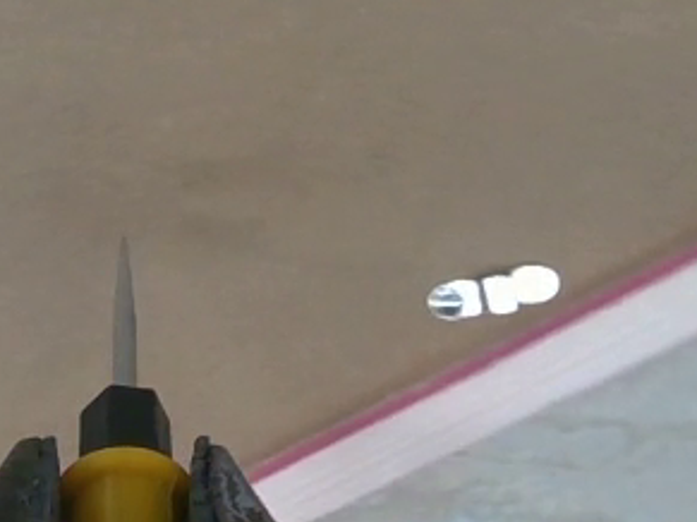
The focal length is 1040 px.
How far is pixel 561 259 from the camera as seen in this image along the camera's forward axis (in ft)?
0.727

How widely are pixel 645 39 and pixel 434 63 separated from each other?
0.038m

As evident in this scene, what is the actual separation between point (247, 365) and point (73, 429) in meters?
0.042

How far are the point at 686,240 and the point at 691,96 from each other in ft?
0.093

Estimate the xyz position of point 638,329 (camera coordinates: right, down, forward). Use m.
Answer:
(0.056, 0.014, 0.220)

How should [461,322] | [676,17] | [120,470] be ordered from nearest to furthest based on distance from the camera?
[120,470]
[676,17]
[461,322]

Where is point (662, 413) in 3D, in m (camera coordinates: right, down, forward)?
(0.066, 0.033, 0.242)

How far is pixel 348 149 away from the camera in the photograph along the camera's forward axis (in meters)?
0.215

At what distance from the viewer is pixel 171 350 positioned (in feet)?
0.733

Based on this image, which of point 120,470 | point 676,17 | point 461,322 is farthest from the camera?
point 461,322

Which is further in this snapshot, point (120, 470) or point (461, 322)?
point (461, 322)

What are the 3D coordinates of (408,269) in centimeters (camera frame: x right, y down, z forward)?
(1.1, 0.2, 22.2)

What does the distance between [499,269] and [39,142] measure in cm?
9.8

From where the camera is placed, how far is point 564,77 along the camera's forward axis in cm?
21.0

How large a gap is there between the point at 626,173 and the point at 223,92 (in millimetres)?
80

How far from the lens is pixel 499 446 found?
0.241 metres

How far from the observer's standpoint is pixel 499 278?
0.729 feet

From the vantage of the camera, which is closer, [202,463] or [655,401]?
[202,463]

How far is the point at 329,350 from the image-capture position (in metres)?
0.226

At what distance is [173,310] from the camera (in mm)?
221

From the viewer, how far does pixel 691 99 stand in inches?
8.25

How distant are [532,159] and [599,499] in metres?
0.083
